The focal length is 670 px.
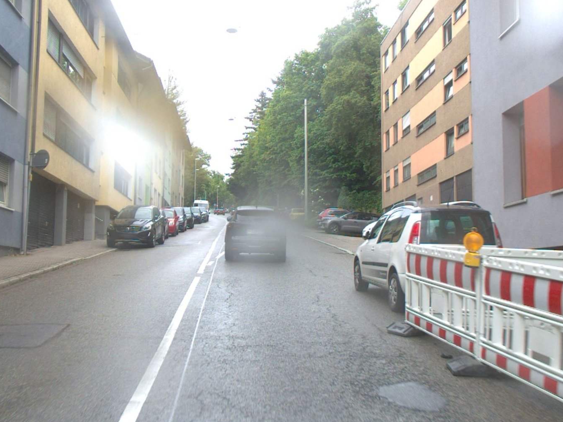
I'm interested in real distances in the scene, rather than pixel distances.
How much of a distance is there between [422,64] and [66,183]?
22.1 meters

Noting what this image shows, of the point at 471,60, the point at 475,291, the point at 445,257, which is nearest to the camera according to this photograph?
the point at 475,291

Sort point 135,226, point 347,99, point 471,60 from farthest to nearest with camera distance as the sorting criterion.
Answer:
1. point 347,99
2. point 135,226
3. point 471,60

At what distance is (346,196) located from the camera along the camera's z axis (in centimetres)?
5595

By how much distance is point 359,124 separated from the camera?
61368mm

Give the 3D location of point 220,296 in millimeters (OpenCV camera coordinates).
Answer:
(-1070, 1423, 11718)

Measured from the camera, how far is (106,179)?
33.7m

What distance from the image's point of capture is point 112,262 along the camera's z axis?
62.6 ft

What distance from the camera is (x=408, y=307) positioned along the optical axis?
28.1 ft

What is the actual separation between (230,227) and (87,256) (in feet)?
18.0

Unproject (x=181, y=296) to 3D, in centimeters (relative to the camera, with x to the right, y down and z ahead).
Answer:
(-172, 141, 1156)

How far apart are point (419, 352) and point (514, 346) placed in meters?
1.82

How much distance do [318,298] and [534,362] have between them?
6.12 meters

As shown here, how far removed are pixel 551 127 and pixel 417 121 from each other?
28.2 meters

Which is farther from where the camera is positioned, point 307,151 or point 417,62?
point 307,151

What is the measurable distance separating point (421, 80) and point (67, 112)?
72.9 feet

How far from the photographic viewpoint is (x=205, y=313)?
9.83m

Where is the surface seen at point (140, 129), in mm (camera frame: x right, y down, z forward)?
(-9496, -5240, 44878)

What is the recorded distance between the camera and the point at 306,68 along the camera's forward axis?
72836mm

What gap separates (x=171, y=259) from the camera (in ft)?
66.0

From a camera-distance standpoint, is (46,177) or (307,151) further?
(307,151)

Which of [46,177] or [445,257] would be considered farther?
[46,177]

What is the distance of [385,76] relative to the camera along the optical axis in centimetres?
4753
